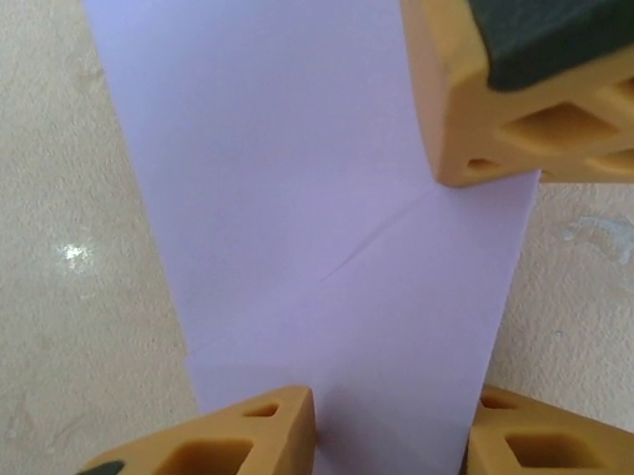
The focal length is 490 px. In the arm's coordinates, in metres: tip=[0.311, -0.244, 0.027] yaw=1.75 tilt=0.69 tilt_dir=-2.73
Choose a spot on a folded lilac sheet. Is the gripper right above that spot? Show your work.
Folded lilac sheet: pixel (290, 153)
Spot straight below the gripper: (376, 402)
Error right in the picture ≈ -0.021 m
Error up in the picture ≈ 0.053 m
Picture right, in the arm's axes = (cos(yaw), sin(yaw)) = (cos(1.75), sin(1.75)) = (-0.178, 0.984)
Picture up, in the arm's axes = (-sin(yaw), cos(yaw)) = (-0.984, -0.178)
Move = error right × picture right + error up × picture up = -0.021 × (-0.178, 0.984) + 0.053 × (-0.984, -0.178) = (-0.048, -0.030) m
Target = tip + move = (0.311, -0.244) + (-0.048, -0.030) = (0.263, -0.274) m
Length of the move = √((-0.048)² + (-0.030)²) = 0.057 m
Lined up (within 0.02 m)? 0.057 ≥ 0.02, so no
